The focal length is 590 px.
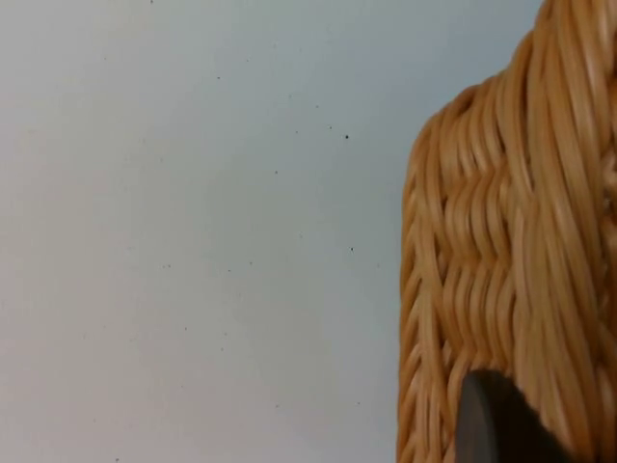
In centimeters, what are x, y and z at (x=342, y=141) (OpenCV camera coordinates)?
(1.9, -6.2, 36.3)

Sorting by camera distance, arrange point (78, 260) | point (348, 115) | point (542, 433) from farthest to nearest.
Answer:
point (348, 115) > point (78, 260) > point (542, 433)

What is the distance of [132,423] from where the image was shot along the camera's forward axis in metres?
0.267

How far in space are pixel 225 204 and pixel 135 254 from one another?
54 millimetres

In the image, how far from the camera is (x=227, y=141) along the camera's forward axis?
12.62 inches

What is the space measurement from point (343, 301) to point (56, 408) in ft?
0.517

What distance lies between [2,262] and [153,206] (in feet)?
0.233

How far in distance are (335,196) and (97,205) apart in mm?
135

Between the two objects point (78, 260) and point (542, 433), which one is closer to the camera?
point (542, 433)

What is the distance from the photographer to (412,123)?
39.8cm

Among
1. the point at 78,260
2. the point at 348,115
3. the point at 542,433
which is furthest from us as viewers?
the point at 348,115

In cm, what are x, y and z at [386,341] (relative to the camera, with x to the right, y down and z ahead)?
(4.4, 5.9, 35.0)

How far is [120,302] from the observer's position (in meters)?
0.275

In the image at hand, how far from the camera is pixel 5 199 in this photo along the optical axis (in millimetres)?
258

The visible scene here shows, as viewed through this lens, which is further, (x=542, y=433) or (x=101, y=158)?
(x=101, y=158)

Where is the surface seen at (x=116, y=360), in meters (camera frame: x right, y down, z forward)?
(-0.089, 0.053, 0.269)

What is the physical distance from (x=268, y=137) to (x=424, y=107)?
129 millimetres

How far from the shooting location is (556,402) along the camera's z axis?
10.0cm

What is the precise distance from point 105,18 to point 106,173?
3.17 inches

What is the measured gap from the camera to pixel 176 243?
294 mm

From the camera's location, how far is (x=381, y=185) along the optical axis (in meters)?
0.372

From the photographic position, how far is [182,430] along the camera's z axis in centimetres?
27.8
